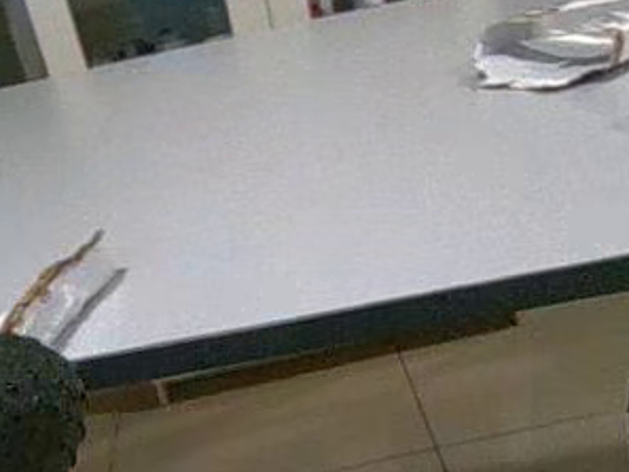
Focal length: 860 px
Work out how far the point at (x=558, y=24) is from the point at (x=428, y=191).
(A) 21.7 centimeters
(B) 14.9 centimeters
(A)
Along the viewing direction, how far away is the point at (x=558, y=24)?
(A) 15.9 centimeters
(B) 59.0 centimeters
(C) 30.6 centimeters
(B)
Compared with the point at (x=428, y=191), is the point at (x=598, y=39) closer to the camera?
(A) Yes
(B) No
(B)
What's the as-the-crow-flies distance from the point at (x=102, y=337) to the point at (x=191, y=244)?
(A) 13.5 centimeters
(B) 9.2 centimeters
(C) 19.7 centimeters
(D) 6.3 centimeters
(B)
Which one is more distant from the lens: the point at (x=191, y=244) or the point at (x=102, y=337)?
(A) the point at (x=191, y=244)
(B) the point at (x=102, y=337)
(A)
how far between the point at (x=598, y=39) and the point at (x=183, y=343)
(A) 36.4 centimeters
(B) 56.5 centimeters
(A)
